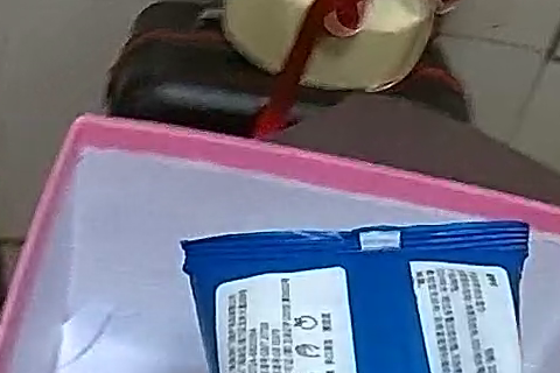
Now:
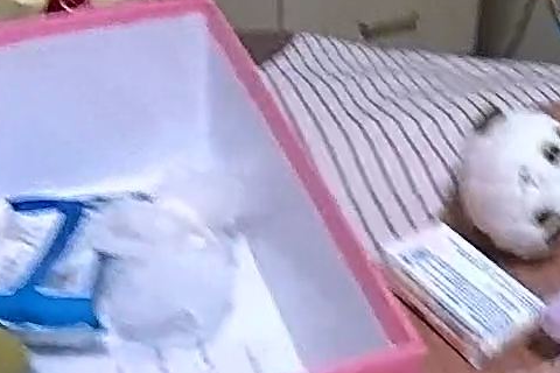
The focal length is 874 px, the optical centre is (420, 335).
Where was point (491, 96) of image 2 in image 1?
out of view
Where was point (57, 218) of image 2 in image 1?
out of view
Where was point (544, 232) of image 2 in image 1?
out of view
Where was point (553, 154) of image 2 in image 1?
out of view
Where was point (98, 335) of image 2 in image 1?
out of view
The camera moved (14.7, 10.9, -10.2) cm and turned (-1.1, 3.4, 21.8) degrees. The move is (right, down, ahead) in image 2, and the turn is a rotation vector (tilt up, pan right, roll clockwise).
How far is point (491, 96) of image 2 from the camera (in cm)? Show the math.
Same point in image 1: out of view, so can't triangulate
Depth ≈ 58.1 cm
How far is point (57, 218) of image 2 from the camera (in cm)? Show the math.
Same point in image 1: out of view, so can't triangulate
Depth ≈ 42.4 cm
